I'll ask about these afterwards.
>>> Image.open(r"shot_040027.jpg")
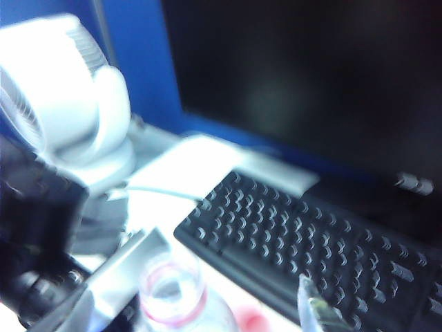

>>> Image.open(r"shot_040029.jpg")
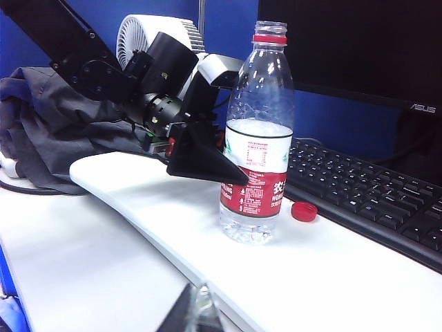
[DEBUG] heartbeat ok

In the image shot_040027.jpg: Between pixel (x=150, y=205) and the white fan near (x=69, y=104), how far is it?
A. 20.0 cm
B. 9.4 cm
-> A
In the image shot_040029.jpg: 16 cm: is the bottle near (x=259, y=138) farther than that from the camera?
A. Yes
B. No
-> A
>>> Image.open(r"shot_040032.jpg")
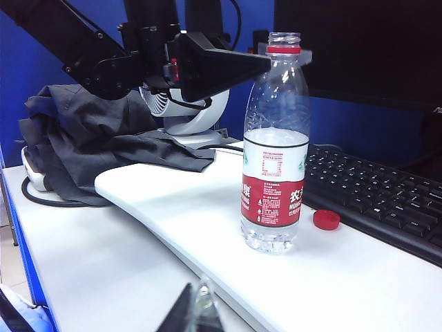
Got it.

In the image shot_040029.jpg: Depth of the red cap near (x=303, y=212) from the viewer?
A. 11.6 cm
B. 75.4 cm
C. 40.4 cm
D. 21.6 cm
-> C
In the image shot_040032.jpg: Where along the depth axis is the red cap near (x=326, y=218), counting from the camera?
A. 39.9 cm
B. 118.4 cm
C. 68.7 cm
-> A
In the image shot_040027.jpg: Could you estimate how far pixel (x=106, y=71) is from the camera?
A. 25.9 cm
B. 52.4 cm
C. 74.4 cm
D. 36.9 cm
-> B
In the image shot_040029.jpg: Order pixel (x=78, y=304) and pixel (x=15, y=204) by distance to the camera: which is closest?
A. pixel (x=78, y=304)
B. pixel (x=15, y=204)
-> A
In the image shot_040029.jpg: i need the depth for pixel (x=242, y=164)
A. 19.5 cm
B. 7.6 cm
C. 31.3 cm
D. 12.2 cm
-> C
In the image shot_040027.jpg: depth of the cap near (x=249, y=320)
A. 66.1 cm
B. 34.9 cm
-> B
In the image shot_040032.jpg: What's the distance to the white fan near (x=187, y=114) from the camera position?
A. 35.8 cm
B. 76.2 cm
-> B
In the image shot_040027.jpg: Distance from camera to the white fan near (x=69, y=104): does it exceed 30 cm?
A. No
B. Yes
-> B
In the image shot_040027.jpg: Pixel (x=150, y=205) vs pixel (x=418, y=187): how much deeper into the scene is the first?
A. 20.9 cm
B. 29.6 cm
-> A
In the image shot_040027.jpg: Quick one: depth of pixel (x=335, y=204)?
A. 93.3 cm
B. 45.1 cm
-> B
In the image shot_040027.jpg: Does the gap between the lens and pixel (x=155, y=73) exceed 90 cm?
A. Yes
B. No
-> B
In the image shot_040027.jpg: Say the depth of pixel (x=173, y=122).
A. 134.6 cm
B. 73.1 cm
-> B
